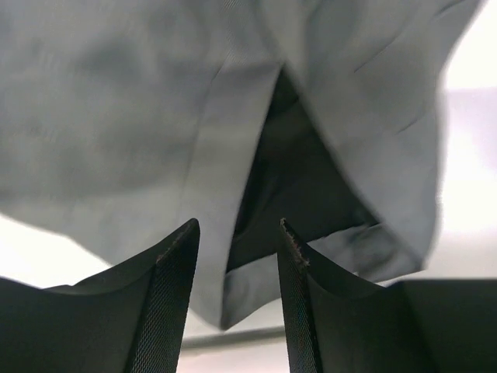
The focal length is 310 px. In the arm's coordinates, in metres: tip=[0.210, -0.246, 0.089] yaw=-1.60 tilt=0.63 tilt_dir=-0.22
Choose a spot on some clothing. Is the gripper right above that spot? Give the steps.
Clothing: at (118, 151)
Spot straight below the gripper: (227, 188)
Error right in the picture ≈ -0.071 m
Error up in the picture ≈ 0.026 m
Picture right, in the arm's axes = (cos(yaw), sin(yaw)) = (cos(-1.60), sin(-1.60)) = (-0.029, -1.000)
Picture up, in the arm's axes = (-sin(yaw), cos(yaw)) = (1.000, -0.029)
Move = error right * picture right + error up * picture up = -0.071 * (-0.029, -1.000) + 0.026 * (1.000, -0.029) = (0.028, 0.070) m
Goal = tip + move = (0.210, -0.246) + (0.028, 0.070) = (0.238, -0.176) m
Length of the move = sqrt(0.028^2 + 0.070^2) = 0.075 m
Lined up (within 0.02 m)? 0.075 >= 0.02, so no
